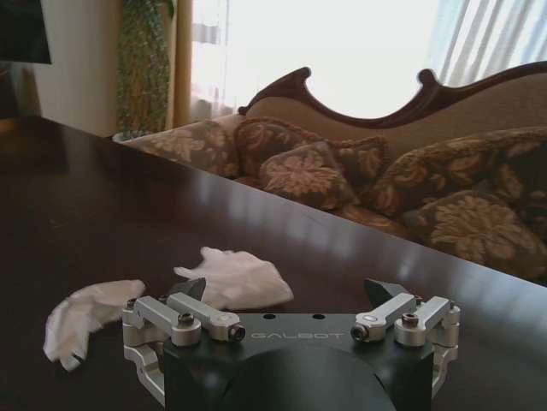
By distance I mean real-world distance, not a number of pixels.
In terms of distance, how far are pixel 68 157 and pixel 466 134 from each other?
4.561ft

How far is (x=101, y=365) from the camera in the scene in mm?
229

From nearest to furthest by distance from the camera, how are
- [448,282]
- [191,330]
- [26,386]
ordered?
[191,330] → [26,386] → [448,282]

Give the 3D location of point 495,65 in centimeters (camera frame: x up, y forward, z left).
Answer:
(75.3, 176.2, -120.0)

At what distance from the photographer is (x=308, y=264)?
361mm

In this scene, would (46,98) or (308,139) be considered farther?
(46,98)

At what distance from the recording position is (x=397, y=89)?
6.561 feet

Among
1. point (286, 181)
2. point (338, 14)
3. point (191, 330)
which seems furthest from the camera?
point (338, 14)

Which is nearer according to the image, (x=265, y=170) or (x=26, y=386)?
(x=26, y=386)

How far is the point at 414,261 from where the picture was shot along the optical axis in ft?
1.291

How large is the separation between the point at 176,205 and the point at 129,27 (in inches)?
69.18

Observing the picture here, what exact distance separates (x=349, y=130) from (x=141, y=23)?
1.233 m

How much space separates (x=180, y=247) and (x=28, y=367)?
0.545 feet

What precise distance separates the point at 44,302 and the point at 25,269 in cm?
5.2

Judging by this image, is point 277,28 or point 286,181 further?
point 277,28

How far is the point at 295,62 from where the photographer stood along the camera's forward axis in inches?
86.54

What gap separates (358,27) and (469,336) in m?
2.077

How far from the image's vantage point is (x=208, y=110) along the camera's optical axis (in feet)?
8.687

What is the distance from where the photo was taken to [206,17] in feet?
7.893

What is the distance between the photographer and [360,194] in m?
1.421

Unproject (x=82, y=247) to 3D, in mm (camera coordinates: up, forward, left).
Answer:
(-41, 338, 191)

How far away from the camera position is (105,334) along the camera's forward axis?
25.0cm

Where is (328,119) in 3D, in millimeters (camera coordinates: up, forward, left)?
(424, 1617, -285)
